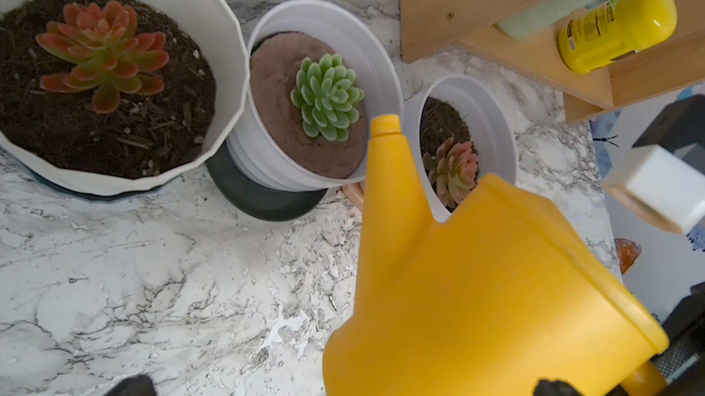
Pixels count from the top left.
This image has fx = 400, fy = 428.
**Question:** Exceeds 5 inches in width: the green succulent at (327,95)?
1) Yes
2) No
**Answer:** 2

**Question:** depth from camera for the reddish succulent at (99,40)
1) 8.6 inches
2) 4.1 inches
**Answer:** 1

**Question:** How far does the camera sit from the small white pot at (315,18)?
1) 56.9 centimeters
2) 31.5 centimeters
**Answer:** 2

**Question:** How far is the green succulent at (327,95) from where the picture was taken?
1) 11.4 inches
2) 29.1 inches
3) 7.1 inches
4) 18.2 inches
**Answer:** 1

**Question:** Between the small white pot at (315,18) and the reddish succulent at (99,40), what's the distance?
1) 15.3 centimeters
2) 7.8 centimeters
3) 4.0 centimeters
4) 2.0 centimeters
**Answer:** 1

